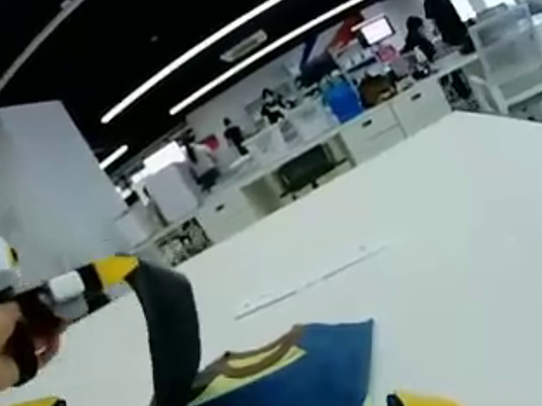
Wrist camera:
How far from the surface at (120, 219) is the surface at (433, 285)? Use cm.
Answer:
272
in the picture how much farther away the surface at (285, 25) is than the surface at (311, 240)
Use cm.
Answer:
554
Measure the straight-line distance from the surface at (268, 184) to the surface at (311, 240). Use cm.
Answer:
254
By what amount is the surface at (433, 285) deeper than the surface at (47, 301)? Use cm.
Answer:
15
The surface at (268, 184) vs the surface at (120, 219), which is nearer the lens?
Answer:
surface at (120, 219)
